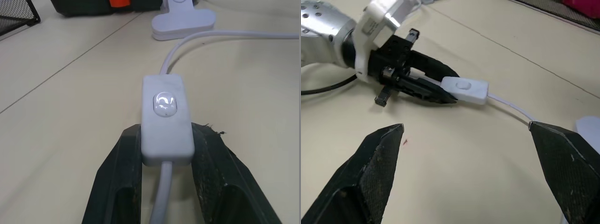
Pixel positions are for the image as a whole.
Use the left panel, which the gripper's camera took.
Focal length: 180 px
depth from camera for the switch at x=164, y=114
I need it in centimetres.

approximately 8.5 cm

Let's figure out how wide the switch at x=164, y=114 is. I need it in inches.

approximately 0.9 in

